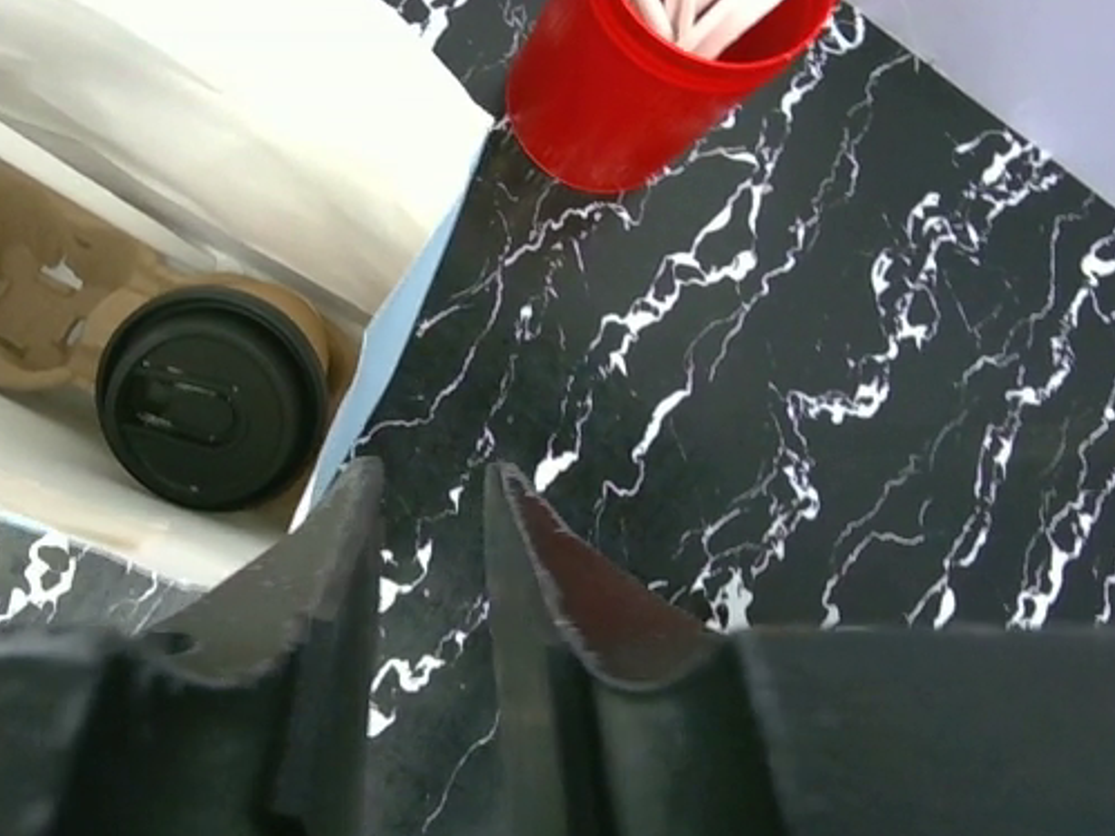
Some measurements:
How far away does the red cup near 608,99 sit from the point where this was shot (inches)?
Roughly 16 inches
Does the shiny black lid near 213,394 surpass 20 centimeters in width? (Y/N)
N
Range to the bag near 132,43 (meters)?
Roughly 0.28 meters
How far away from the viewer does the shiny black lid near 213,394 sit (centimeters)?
Roughly 32 centimeters
